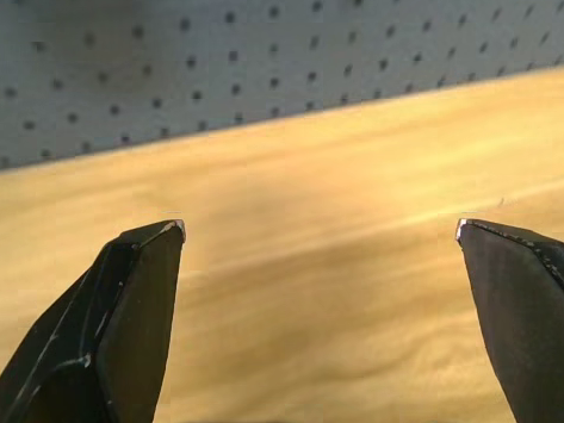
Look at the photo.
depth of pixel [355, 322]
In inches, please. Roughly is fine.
around 9 inches

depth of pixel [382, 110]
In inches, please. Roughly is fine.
around 12 inches

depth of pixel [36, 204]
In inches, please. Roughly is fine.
around 11 inches

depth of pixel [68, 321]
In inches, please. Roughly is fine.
around 3 inches

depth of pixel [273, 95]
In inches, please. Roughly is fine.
around 12 inches

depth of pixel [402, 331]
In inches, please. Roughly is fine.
around 9 inches

